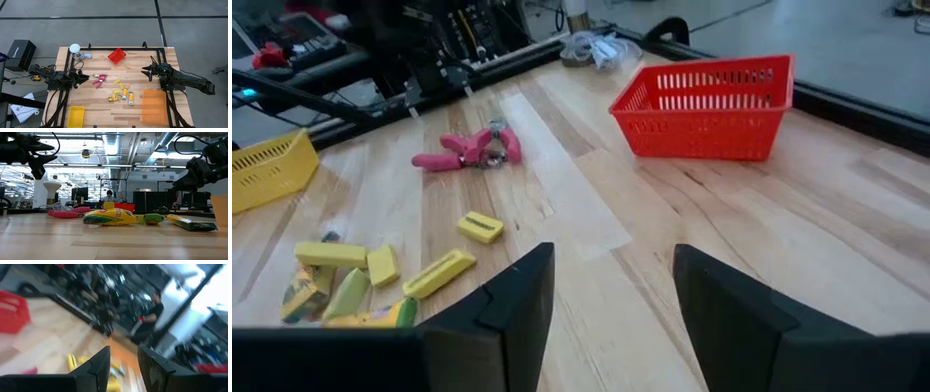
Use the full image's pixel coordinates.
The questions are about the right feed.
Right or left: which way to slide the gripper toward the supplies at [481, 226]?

left

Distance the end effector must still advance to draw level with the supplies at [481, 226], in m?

0.196

